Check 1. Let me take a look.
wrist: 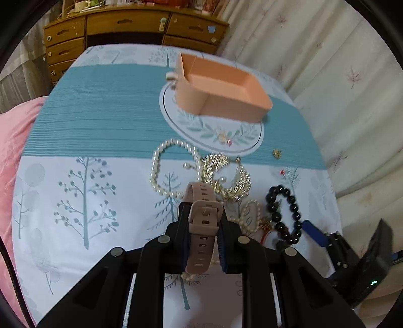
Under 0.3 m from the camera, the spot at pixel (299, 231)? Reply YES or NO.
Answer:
YES
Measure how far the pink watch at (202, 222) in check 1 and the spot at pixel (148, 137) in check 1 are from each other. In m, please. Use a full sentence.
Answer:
Going straight from the pink watch at (202, 222) in check 1 to the spot at pixel (148, 137) in check 1 covers 0.142 m.
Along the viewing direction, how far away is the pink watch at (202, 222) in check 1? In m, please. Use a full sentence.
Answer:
The image puts the pink watch at (202, 222) in check 1 at a depth of 0.095 m.
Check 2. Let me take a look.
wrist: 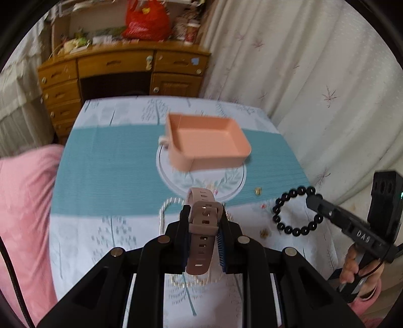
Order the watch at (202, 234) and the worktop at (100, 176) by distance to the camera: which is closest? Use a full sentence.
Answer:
Measured from the camera, the closer of the watch at (202, 234) and the worktop at (100, 176) is the watch.
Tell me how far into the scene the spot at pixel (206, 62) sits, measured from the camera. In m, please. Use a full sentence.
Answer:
In this image, the depth of the spot at pixel (206, 62) is roughly 0.816 m.
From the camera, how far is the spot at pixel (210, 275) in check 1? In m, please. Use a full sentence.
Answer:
The estimated depth of the spot at pixel (210, 275) in check 1 from the camera is 0.146 m.
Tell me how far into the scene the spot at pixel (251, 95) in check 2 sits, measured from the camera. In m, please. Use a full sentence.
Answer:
The spot at pixel (251, 95) in check 2 is at a depth of 0.651 m.
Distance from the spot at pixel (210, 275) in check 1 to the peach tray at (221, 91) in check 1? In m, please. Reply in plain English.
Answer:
Straight-line distance, the peach tray at (221, 91) in check 1 to the spot at pixel (210, 275) in check 1: 0.318 m.
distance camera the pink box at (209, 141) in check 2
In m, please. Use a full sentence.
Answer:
The pink box at (209, 141) in check 2 appears at a camera distance of 0.377 m.
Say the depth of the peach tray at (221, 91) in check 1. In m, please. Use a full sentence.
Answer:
The depth at the peach tray at (221, 91) in check 1 is 0.289 m.
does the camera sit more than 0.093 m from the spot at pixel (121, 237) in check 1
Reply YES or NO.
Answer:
YES
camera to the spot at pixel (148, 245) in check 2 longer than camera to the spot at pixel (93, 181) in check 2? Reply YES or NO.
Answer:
NO
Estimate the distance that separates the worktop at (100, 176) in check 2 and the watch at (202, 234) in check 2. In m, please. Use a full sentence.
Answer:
The distance from the worktop at (100, 176) in check 2 to the watch at (202, 234) in check 2 is 0.253 m.
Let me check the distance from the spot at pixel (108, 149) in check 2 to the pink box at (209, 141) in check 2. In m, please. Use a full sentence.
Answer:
The spot at pixel (108, 149) in check 2 and the pink box at (209, 141) in check 2 sit about 0.239 m from each other.
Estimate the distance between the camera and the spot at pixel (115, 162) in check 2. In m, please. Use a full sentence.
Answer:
The distance from the camera to the spot at pixel (115, 162) in check 2 is 0.279 m.
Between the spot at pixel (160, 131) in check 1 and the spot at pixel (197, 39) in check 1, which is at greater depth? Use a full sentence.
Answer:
For the spot at pixel (160, 131) in check 1 versus the spot at pixel (197, 39) in check 1, the deeper object is the spot at pixel (197, 39) in check 1.
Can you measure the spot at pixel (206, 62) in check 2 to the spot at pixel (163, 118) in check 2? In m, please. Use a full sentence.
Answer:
The vector from the spot at pixel (206, 62) in check 2 to the spot at pixel (163, 118) in check 2 has a length of 0.715 m.
